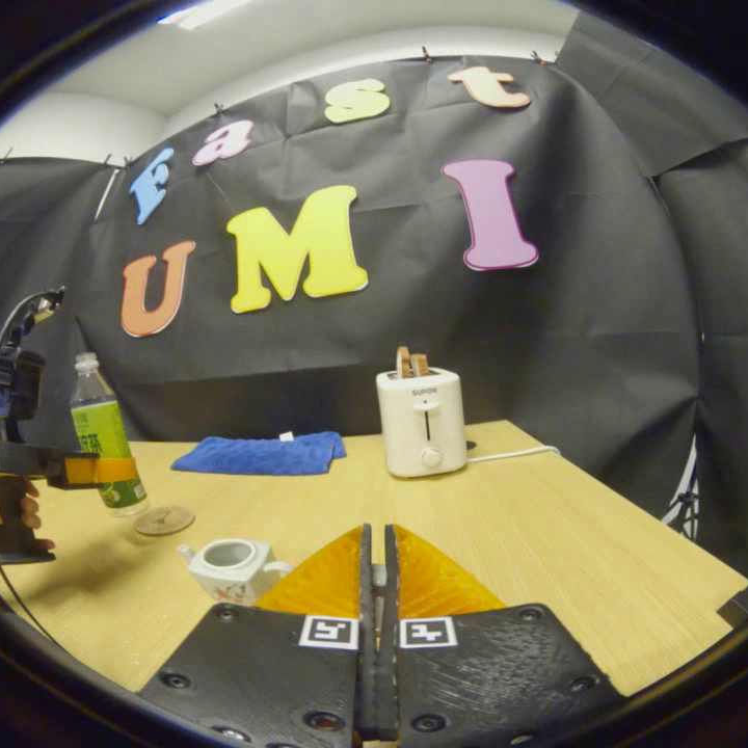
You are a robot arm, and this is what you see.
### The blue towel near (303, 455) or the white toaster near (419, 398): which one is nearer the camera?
white toaster

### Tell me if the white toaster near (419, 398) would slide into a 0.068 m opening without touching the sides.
no

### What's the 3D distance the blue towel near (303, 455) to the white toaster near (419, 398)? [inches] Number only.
11.2

